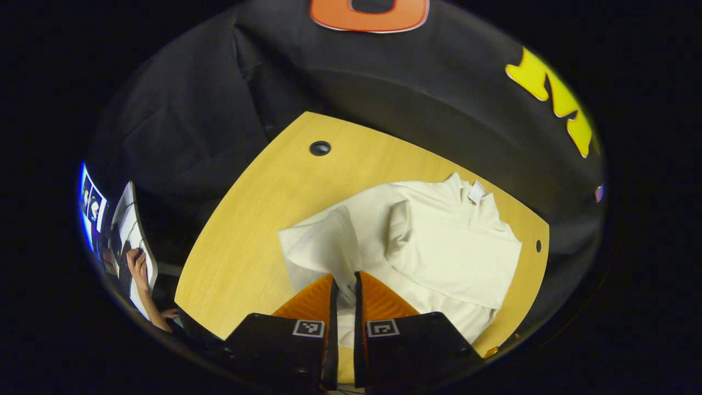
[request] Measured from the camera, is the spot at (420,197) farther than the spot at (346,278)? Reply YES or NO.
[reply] YES
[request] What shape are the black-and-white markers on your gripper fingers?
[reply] Square
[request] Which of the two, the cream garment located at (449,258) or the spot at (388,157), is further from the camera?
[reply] the spot at (388,157)
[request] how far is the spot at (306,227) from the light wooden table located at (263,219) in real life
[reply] 10.2cm
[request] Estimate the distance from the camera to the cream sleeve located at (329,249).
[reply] 15.2cm
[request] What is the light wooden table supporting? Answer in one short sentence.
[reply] A cream garment is lying on the light wooden table.
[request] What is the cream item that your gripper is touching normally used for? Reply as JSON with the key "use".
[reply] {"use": "being worn as clothing"}
